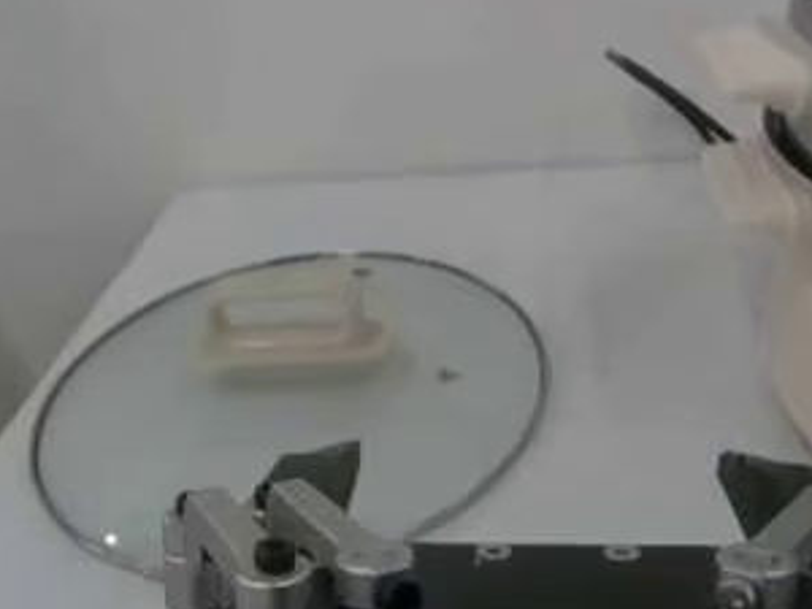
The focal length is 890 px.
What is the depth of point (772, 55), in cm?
36.4
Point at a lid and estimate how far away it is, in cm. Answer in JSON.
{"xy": [312, 350], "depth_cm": 47.8}
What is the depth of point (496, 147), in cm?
72.5
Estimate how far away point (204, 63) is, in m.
0.69
